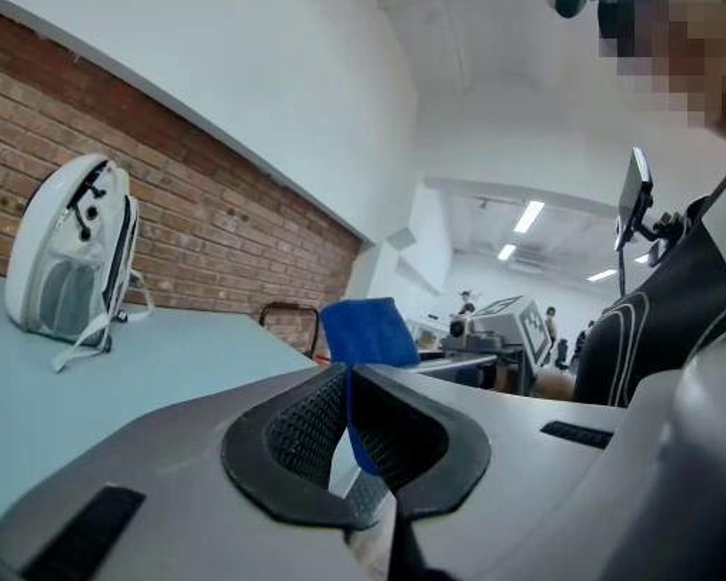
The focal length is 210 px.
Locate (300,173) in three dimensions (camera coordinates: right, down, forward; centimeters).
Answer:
(-28.0, -53.2, 86.5)

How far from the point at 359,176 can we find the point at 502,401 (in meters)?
1.420

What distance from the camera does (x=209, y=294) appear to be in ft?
2.632

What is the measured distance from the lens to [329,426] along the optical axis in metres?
0.097

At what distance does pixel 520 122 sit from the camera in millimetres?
1348

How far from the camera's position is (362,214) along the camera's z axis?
141.9cm

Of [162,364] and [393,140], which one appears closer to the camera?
[162,364]

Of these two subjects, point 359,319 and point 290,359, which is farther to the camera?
point 290,359

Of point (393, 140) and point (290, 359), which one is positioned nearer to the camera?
point (290, 359)

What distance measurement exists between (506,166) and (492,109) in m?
0.676

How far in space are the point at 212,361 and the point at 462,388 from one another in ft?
2.105

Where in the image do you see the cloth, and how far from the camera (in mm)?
(366, 331), 166 mm

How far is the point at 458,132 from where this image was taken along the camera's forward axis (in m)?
1.592

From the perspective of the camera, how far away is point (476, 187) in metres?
1.637

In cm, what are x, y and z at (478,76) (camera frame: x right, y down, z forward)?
(129.3, -219.6, 148.9)

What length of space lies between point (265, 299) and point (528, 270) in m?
6.152

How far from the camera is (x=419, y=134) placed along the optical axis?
5.732ft

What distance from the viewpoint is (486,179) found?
58.88 inches

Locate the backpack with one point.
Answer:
(70, 254)
